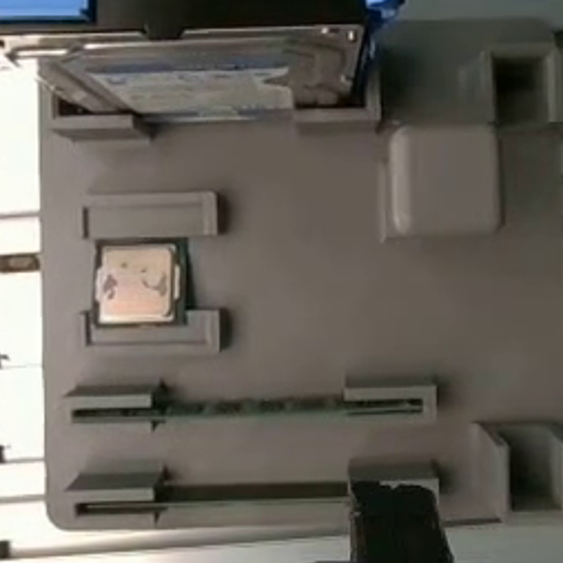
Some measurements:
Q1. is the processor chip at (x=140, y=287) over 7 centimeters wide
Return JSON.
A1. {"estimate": false}

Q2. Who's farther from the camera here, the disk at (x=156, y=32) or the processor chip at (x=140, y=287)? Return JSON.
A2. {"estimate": "processor chip"}

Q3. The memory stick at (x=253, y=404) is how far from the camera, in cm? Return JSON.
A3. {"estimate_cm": 35.3}

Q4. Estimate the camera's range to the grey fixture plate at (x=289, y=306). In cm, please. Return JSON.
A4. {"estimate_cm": 36.4}

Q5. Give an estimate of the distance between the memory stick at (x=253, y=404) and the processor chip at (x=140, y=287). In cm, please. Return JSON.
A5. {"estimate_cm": 6.6}

